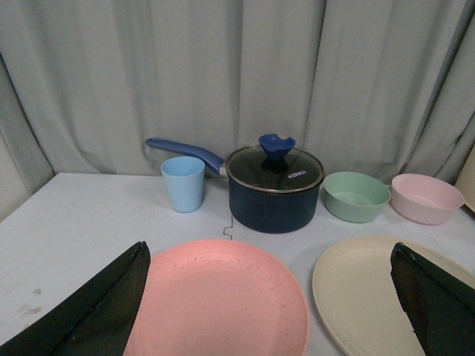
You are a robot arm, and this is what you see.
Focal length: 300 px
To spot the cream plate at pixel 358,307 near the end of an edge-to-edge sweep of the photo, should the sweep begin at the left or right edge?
left
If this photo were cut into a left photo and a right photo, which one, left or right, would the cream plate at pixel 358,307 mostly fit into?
right
